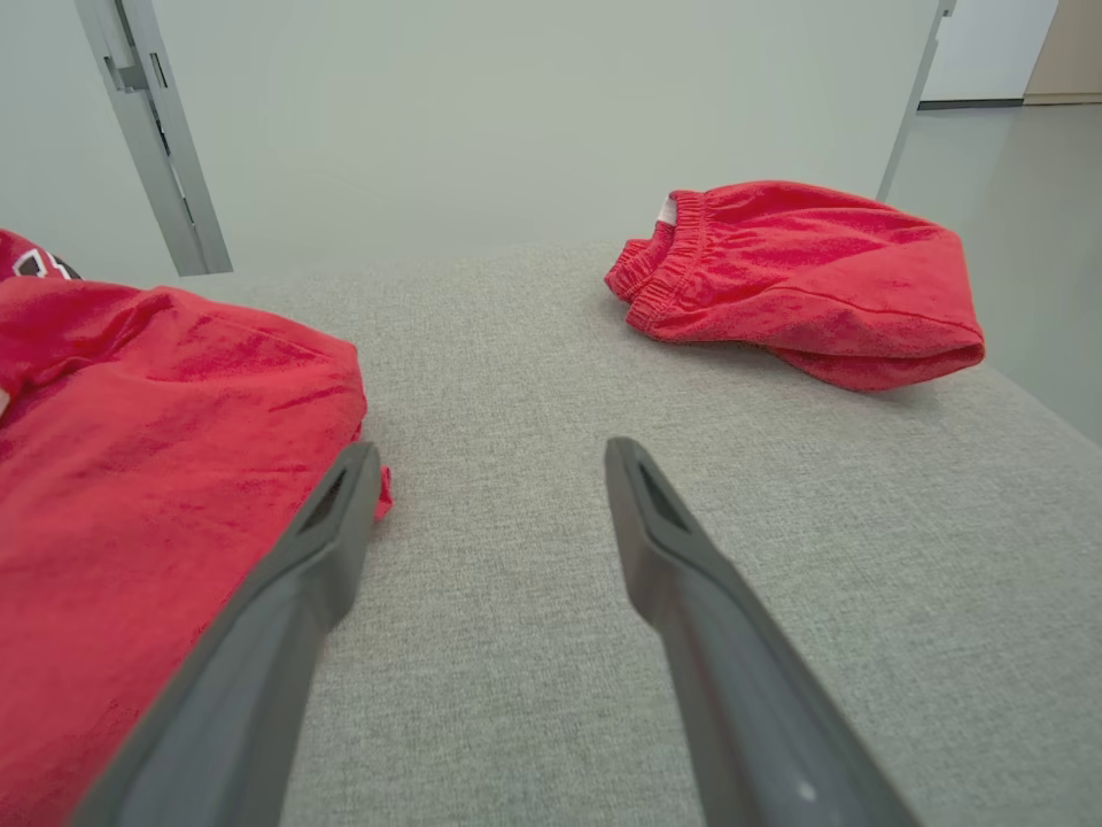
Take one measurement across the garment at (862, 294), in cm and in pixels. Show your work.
Physical size ≈ 16.7 cm
Edge pixels: (648, 240), (979, 324)
Size in pixels = √((979 − 648)² + (324 − 240)²) = 341 px
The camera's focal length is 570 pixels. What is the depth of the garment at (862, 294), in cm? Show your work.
Depth = focal length × physical size / size in pixels = 570 × 16.7 / 341 = 27.9 cm
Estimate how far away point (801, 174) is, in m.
0.81
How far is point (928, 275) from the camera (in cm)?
26.1
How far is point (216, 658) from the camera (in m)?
0.07
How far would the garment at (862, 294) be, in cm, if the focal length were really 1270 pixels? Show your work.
Depth = focal length × physical size / size in pixels = 1270 × 16.7 / 341 = 62.2 cm
